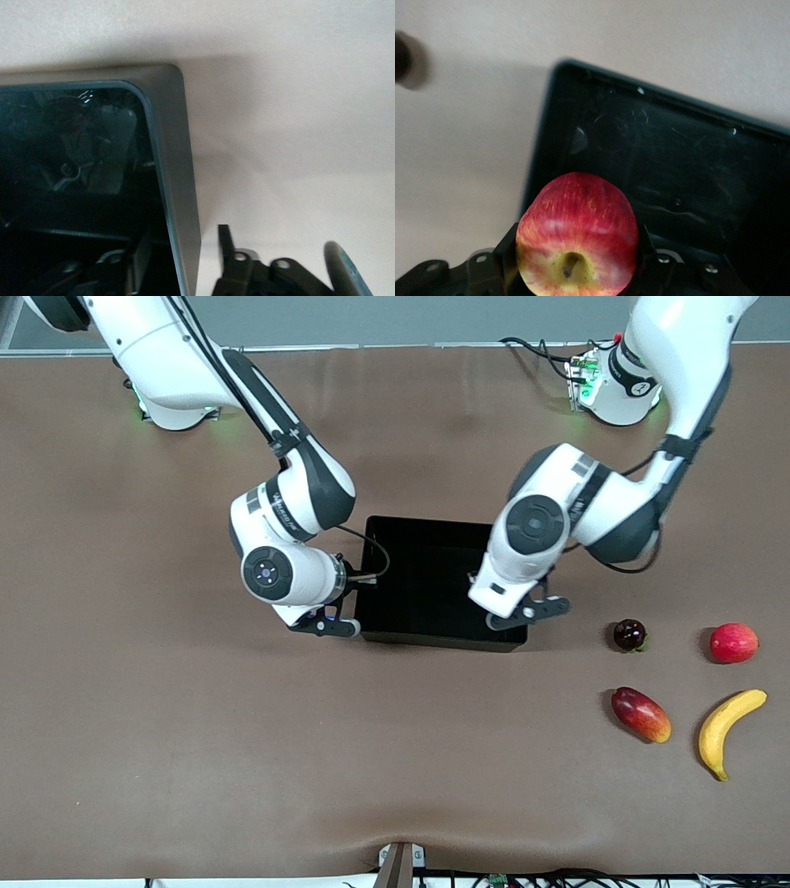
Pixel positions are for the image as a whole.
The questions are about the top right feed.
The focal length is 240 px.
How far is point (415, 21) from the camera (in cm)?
26.8
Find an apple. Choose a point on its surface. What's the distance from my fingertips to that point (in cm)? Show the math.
Where the fingertips would meet: at (579, 241), depth ~ 16.4 cm
Apple: at (576, 237), depth ~ 11.7 cm
Ahead = object depth - fingertip depth = 11.7 - 16.4 = -4.7 cm
Right of the fingertips ~ 0.2 cm
Down from the fingertips ~ -2.0 cm
Total distance = sqrt(ahead**2 + right**2 + down**2) = sqrt((-4.7)**2 + 0.2**2 + (-2.0)**2) = 5.1 cm
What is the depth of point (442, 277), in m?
0.10
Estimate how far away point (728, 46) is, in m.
0.24
